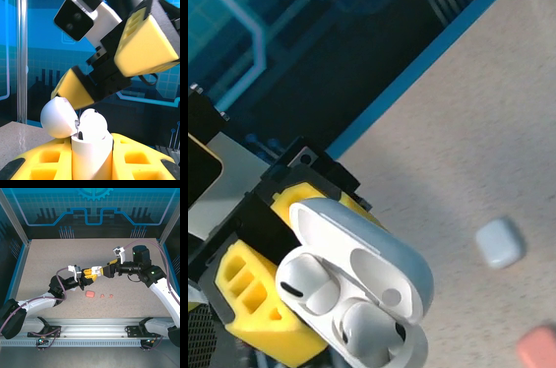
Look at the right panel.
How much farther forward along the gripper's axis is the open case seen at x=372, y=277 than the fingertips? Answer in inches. About 0.9 inches along the axis.
